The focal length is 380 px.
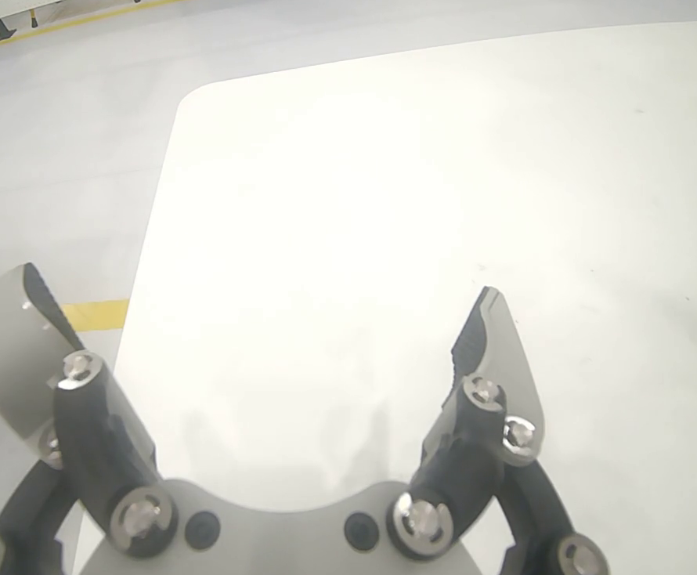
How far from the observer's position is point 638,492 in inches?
9.40

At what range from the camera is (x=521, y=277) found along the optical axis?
31.8cm

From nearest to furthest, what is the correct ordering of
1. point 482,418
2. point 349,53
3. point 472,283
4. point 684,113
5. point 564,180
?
point 482,418, point 472,283, point 564,180, point 684,113, point 349,53

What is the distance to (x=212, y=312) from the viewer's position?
0.31 m

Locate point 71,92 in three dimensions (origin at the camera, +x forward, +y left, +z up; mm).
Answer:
(1855, 1583, 1131)

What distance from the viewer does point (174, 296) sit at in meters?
0.32

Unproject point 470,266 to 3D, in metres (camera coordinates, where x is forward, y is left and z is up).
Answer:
(0.325, -0.098, 0.017)

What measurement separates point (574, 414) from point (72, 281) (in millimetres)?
1453

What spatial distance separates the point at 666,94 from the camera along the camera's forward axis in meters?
0.44

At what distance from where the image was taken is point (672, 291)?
1.011ft

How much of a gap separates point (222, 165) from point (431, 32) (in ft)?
6.31

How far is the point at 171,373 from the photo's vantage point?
0.28 meters

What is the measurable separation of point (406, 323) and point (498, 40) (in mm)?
440

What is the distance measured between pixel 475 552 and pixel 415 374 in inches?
4.18

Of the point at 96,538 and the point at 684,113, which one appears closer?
the point at 96,538

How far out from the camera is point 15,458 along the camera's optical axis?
35.20 inches

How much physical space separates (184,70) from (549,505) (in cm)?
234.7

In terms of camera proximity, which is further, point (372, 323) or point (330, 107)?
point (330, 107)

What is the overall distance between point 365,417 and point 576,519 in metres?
0.13

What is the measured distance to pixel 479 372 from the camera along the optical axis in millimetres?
99

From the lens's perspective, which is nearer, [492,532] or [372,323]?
[492,532]

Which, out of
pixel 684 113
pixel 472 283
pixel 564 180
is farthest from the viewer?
pixel 684 113

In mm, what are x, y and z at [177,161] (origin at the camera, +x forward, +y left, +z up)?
(413, 201, 149)
